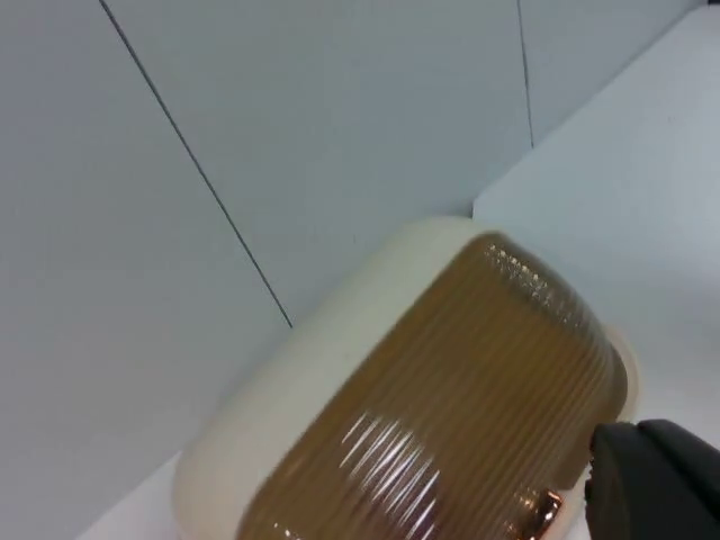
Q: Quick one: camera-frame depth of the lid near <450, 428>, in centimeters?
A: 44.0 cm.
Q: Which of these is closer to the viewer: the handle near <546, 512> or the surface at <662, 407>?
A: The handle near <546, 512>.
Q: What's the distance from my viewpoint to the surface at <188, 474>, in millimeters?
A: 450 mm.
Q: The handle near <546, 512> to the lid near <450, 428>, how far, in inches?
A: 3.8 in.
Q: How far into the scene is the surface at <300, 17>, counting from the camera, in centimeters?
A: 57.6 cm.
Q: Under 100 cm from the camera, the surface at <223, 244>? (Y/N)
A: Y.
